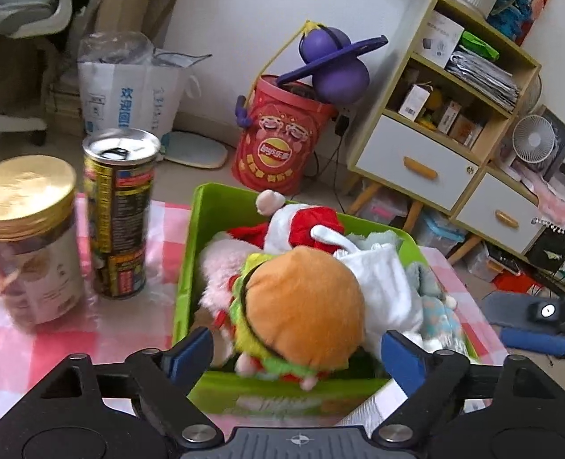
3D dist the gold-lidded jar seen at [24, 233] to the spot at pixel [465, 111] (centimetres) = 121.5
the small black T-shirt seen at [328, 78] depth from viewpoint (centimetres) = not visible
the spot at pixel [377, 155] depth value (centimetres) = 94.5
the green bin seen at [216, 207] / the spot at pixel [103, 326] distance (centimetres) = 15.5
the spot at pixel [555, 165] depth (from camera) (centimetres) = 107.3
